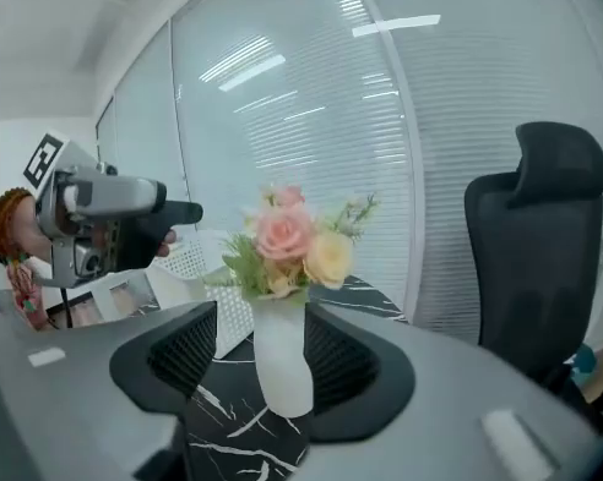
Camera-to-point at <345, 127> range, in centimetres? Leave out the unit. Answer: 57.4
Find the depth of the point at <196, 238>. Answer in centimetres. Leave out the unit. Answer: 58.3
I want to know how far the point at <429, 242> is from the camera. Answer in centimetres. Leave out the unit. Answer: 58.8
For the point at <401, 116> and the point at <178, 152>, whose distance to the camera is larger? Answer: point at <178, 152>
